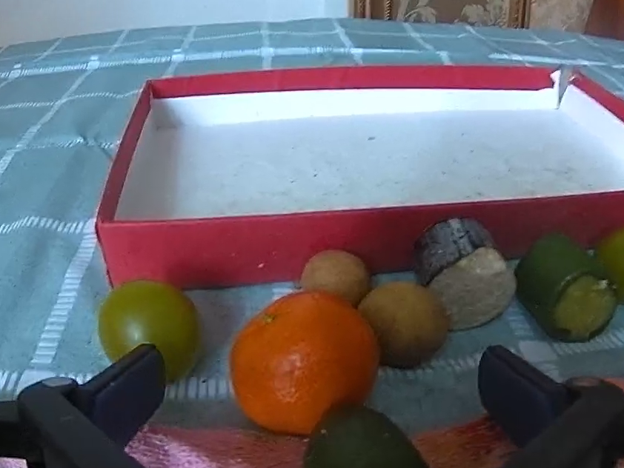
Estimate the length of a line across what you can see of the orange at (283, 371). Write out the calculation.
Actual size ≈ 4.3 cm
Edges: (236, 399), (367, 324)
Apparent size = √((367 − 236)² + (399 − 324)²) = 151 px
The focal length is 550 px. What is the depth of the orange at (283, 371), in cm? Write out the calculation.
Distance = focal length × actual size / apparent size = 550 × 4.3 / 151 = 15.7 cm
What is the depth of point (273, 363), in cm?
14.4
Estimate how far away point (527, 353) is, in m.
0.19
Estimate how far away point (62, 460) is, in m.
0.07
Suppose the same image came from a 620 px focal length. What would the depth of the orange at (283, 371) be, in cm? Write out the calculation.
Distance = focal length × actual size / apparent size = 620 × 4.3 / 151 = 17.7 cm
